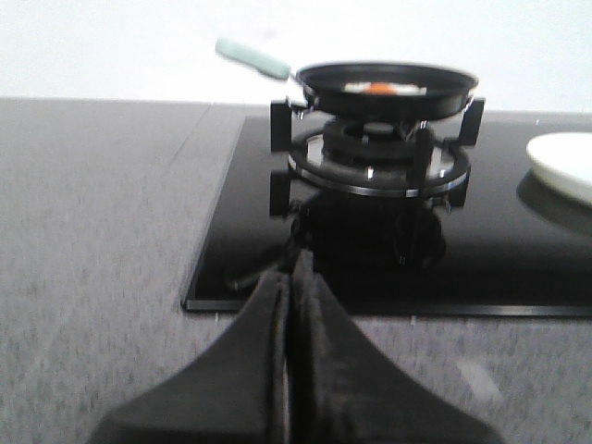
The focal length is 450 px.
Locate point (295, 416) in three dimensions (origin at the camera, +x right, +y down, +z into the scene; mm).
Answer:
(0, 41, 88)

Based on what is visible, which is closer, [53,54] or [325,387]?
[325,387]

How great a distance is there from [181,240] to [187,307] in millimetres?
80

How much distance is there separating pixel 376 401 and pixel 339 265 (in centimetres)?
22.4

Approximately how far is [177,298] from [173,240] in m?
0.068

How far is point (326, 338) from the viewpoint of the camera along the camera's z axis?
87 millimetres

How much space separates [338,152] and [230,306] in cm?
22.4

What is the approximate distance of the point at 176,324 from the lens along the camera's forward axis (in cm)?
23.7

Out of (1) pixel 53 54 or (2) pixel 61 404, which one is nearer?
(2) pixel 61 404

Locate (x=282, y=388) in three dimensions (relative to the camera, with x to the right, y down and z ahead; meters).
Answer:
(-0.002, 0.031, 0.076)

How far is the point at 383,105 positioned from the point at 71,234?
0.251m

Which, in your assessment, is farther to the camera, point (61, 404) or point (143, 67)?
point (143, 67)

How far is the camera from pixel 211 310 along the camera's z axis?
9.62 inches

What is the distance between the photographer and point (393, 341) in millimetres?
229

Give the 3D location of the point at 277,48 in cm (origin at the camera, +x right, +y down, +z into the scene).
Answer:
(-3.0, -23.1, 68.7)

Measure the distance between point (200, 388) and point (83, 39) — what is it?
0.729 m

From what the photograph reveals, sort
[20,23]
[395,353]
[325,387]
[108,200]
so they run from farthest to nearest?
[20,23]
[108,200]
[395,353]
[325,387]

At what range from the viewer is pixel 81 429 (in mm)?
179

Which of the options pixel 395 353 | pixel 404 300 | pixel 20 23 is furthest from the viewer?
pixel 20 23

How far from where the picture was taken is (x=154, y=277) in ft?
0.906

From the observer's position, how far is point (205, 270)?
10.95 inches

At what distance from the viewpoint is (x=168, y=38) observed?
0.677 meters

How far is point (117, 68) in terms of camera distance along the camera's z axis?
69.3cm
